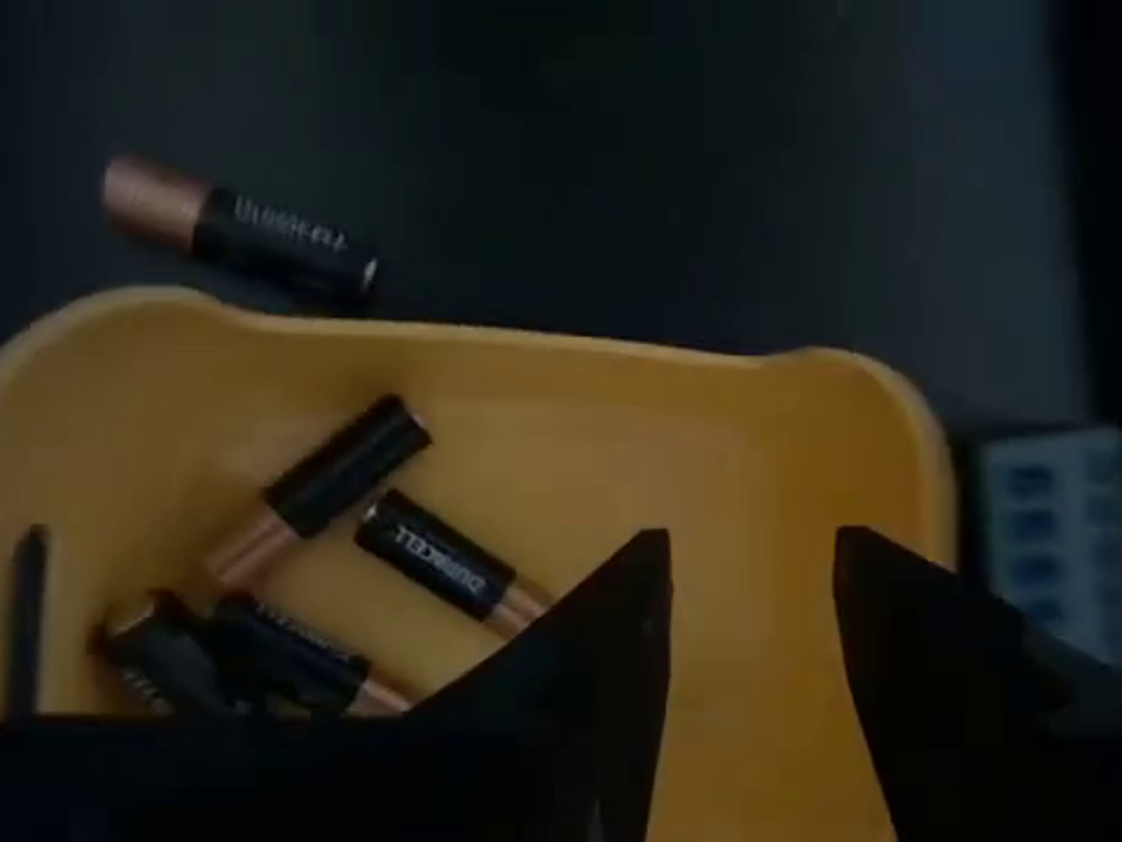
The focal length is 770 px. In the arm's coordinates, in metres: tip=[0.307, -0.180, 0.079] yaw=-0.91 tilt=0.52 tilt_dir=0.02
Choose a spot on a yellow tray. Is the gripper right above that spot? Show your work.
Yellow tray: pixel (160, 396)
Where the gripper would land: (615, 518)
Gap right in the picture: about -0.086 m
Gap up in the picture: about 0.024 m
Picture right, in the arm's axes = (cos(yaw), sin(yaw)) = (cos(-0.91), sin(-0.91)) = (0.614, -0.790)
Picture up, in the arm's axes = (-sin(yaw), cos(yaw)) = (0.790, 0.614)
Move = gap right * picture right + gap up * picture up = -0.086 * (0.614, -0.790) + 0.024 * (0.790, 0.614) = (-0.034, 0.083) m
New position = tip + move = (0.307, -0.180) + (-0.034, 0.083) = (0.273, -0.097) m
Length of the move = sqrt((-0.034)^2 + 0.083^2) = 0.090 m
Lined up (within 0.02 m)? 0.090 >= 0.02, so no
